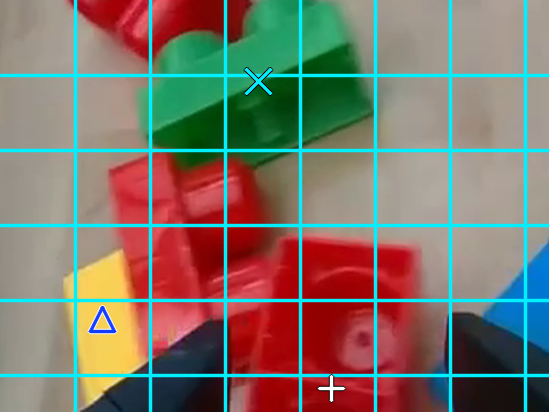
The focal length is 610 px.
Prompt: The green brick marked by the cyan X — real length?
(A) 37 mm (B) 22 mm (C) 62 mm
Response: C

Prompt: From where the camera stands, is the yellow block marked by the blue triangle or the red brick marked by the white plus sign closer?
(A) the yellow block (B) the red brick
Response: B

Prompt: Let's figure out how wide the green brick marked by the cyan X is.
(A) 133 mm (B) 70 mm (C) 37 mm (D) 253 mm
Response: C

